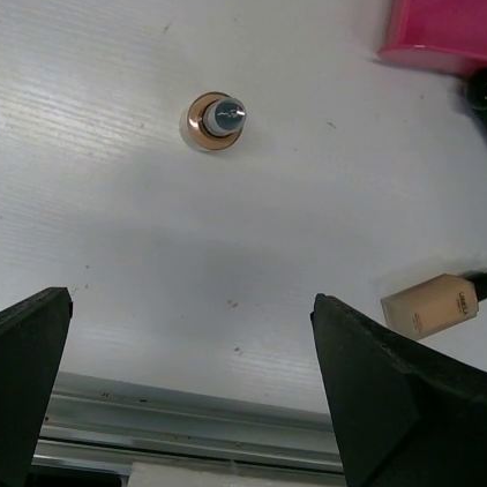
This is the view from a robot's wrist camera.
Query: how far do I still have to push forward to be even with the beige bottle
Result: Approx. 0.113 metres
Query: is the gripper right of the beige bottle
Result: No
